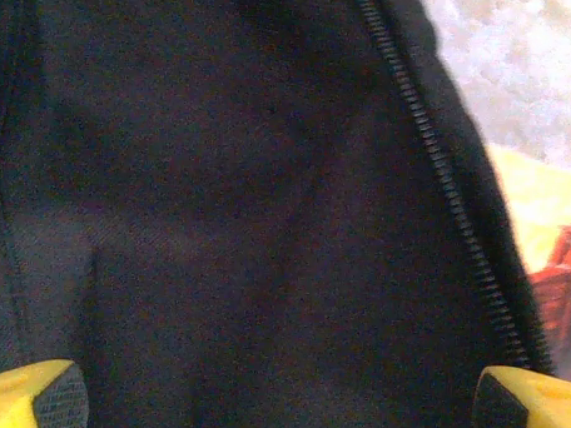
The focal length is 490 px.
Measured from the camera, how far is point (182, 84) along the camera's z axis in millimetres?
247

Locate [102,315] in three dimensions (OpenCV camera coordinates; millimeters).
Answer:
(-83, 46, 222)

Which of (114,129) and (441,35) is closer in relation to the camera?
(114,129)

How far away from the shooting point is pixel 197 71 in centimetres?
24.9

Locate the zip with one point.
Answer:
(447,180)

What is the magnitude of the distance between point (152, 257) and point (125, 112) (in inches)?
2.91

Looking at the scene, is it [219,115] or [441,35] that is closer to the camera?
[219,115]

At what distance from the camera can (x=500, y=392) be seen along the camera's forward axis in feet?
0.279

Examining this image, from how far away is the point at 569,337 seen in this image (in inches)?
4.93

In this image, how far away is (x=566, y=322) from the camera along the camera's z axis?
4.94 inches

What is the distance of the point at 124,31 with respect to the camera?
255 millimetres

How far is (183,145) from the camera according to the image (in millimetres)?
241

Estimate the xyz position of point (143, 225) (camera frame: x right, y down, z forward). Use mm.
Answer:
(-68, 6, 233)

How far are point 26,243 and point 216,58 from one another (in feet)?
0.414

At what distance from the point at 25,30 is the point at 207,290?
0.527ft

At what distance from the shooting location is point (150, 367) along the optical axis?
0.721ft

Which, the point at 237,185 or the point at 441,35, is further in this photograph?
the point at 441,35

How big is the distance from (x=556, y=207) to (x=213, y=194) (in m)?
0.152
